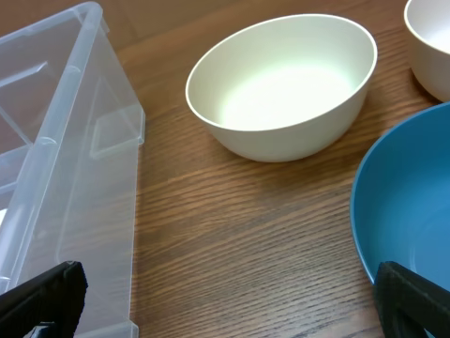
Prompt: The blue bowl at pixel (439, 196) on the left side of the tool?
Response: no

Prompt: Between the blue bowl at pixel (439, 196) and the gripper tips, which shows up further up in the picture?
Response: the blue bowl at pixel (439, 196)

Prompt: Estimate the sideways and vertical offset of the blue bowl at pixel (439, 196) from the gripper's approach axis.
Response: right: 15.1 cm and down: 3.6 cm

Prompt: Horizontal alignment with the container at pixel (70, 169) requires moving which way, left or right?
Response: left

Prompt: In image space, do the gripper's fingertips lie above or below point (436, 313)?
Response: above

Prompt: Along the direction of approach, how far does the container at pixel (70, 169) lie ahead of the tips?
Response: 10.5 cm

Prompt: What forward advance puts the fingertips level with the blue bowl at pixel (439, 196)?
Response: 11.5 cm

